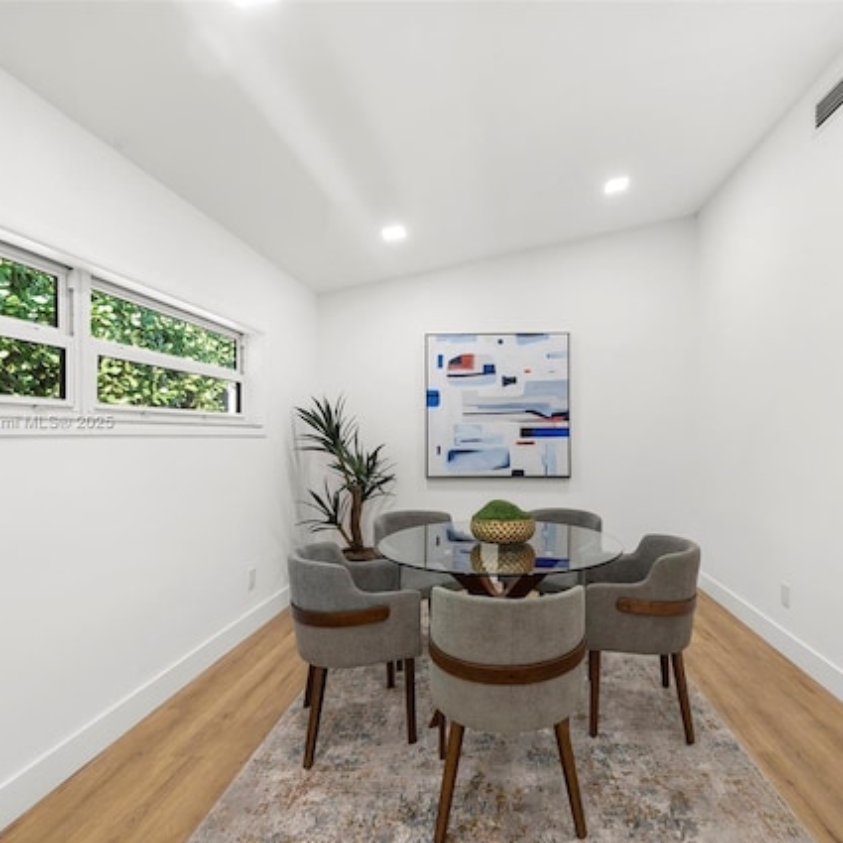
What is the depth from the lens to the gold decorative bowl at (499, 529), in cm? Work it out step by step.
Opposite edges: (470, 532), (535, 530)
Real span across the line of sight: about 30.9 cm
Span in pixels = sqrt((535 - 470)^2 + (532 - 530)^2) = 65 px
Focal length: about 530 px
Depth = focal length * real span / span in pixels = 530 * 30.9 / 65 = 252.0 cm
